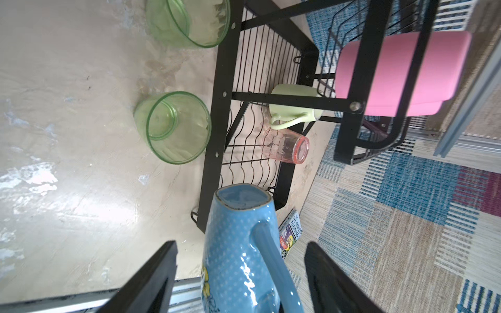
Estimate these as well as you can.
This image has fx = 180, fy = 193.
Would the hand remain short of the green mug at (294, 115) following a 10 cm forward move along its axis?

Yes.

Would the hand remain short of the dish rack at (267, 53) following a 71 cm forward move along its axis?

No.

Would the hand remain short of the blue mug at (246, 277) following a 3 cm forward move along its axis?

No.

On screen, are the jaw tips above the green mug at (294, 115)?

No.

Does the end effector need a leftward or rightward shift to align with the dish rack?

right

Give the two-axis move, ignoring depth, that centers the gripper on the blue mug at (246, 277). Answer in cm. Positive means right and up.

+0.3, -5.5

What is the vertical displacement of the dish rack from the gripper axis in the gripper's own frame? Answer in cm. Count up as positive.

+9.5

